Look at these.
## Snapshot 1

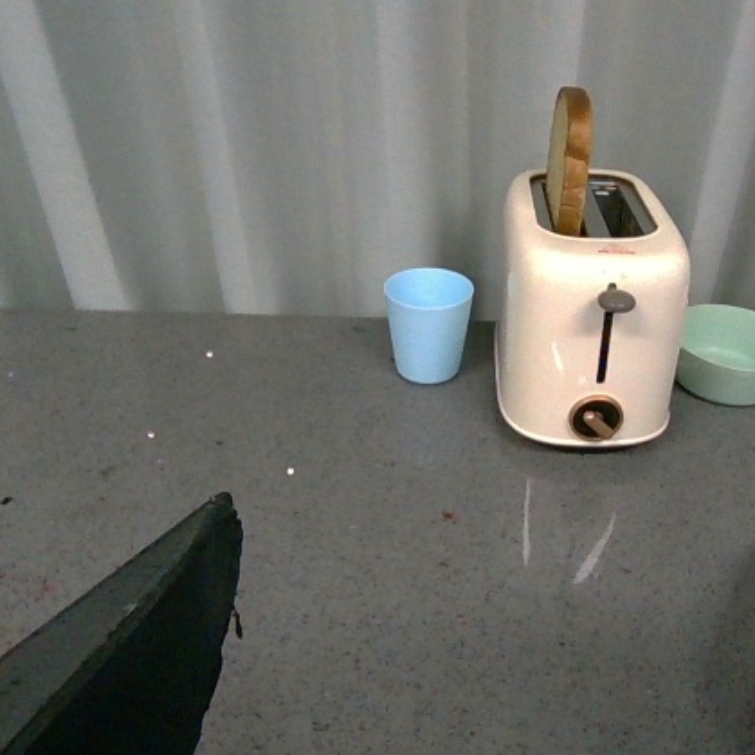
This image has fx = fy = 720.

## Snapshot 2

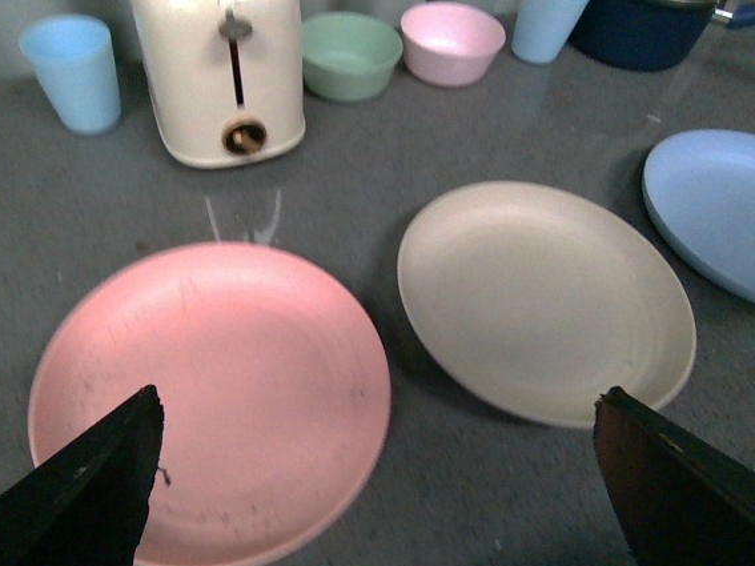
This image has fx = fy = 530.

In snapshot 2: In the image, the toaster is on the left.
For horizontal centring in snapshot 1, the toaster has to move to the left.
